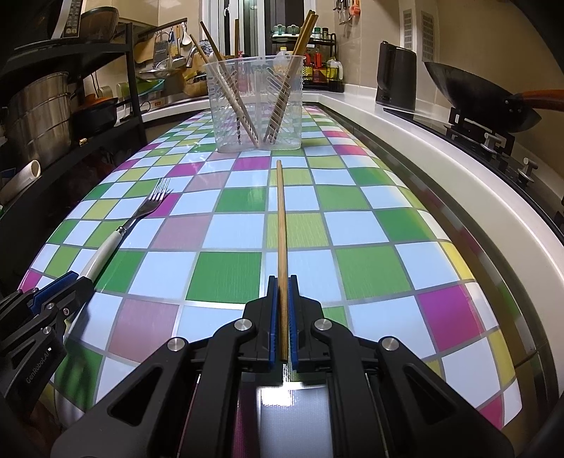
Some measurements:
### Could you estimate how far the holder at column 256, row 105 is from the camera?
294 mm

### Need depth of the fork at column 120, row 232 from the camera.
169 mm

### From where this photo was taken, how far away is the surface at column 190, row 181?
254 mm

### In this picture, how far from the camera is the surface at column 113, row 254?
154 mm

